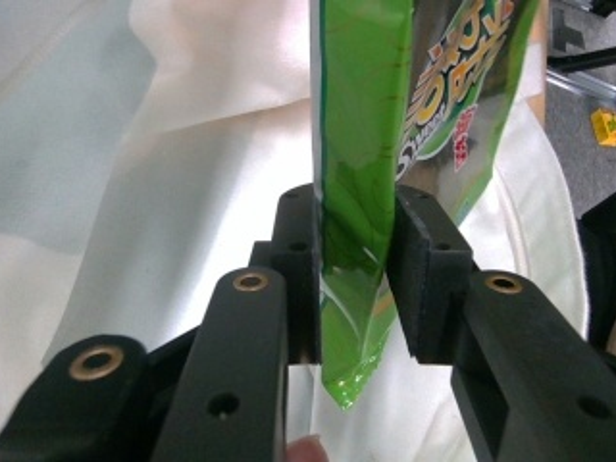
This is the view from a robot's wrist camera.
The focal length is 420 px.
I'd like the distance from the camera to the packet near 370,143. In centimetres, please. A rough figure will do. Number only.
9

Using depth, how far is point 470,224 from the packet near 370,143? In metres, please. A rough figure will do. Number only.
0.13

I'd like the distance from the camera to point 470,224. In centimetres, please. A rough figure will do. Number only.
19

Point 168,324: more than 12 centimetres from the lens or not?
yes

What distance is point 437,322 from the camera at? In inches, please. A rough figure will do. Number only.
3

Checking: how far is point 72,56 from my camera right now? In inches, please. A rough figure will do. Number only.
6

